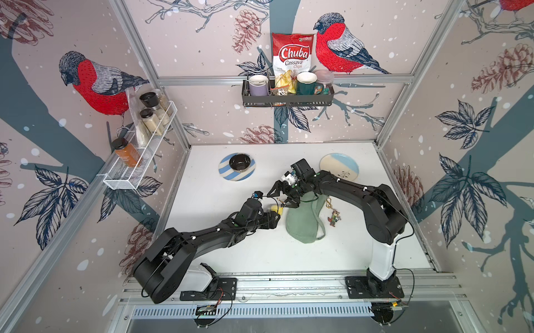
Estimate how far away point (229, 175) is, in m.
1.085
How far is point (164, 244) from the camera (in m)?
0.454
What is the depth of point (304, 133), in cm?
124.9
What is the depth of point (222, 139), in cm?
125.4
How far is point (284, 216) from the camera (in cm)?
92.4
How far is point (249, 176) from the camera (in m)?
1.075
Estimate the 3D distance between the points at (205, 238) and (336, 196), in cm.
40.1
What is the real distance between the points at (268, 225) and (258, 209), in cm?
11.2
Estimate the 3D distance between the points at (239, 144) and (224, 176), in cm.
27.4
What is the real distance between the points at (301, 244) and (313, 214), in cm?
13.7
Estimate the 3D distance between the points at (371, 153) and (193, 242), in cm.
107.7
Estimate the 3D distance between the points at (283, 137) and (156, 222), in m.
0.813
